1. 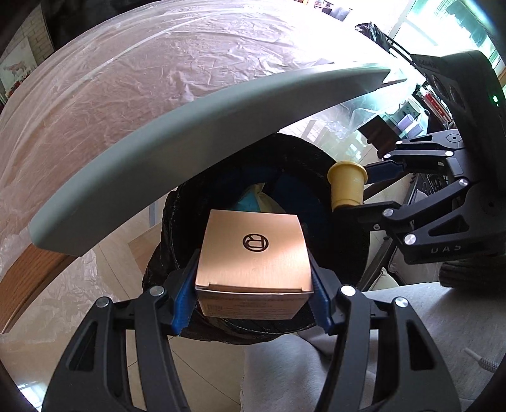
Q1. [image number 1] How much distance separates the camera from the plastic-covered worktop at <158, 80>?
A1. 91 millimeters

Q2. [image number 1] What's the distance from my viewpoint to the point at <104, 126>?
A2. 76 millimeters

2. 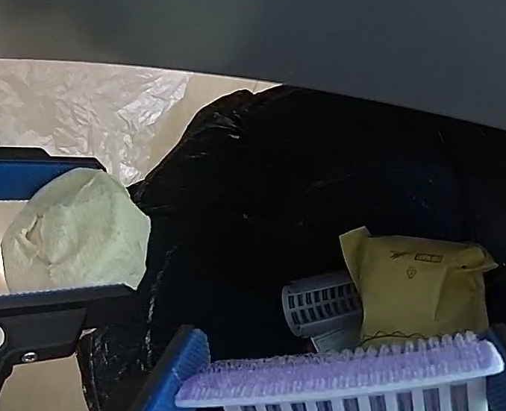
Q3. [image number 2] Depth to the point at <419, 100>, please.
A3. 71 millimeters

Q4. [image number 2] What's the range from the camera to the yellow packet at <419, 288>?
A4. 235 millimeters

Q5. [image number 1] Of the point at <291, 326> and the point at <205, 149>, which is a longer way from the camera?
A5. the point at <291, 326>

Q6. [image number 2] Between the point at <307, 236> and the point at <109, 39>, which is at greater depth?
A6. the point at <307, 236>

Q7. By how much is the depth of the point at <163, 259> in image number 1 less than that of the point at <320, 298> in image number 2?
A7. 103 millimeters

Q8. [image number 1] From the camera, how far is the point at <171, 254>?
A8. 175 millimeters

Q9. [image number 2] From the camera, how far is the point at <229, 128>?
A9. 227 millimeters

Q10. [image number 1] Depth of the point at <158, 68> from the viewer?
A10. 95 millimeters

